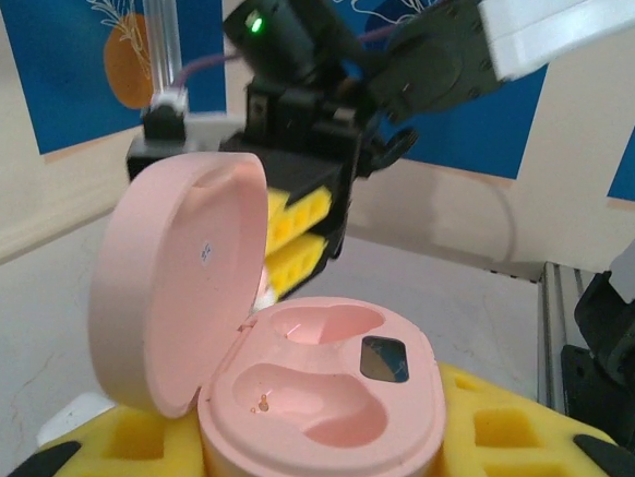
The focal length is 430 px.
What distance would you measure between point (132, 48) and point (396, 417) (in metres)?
0.853

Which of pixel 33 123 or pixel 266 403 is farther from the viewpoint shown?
pixel 33 123

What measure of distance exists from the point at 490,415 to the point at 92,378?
46.5 centimetres

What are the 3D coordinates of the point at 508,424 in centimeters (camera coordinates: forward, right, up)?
(6.7, 3.0, -2.9)

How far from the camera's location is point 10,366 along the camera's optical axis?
0.446 meters

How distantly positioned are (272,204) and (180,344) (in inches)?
4.25

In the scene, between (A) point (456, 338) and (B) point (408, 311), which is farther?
(B) point (408, 311)

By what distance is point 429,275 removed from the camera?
2.099 ft

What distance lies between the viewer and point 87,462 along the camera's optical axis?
0.057 metres

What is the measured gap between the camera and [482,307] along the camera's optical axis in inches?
22.66

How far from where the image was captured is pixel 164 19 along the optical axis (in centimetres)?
76.8

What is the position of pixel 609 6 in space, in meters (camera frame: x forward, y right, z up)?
(0.238, 0.165, 0.131)

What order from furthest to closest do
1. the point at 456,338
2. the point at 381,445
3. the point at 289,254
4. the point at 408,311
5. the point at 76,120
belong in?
the point at 76,120 > the point at 408,311 > the point at 456,338 > the point at 289,254 > the point at 381,445

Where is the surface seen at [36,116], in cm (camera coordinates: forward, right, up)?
(62.7, -41.5, 18.0)

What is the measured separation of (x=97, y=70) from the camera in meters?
0.701

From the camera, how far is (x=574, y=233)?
654 millimetres

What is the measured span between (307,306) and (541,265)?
0.708 meters

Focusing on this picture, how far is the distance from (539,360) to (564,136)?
1.058 ft

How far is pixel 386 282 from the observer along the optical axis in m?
0.620

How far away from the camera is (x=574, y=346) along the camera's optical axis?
50.5 cm

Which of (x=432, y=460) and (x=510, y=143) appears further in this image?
(x=510, y=143)

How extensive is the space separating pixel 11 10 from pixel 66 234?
12.97 inches

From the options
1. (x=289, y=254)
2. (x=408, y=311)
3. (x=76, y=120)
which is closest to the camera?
(x=289, y=254)
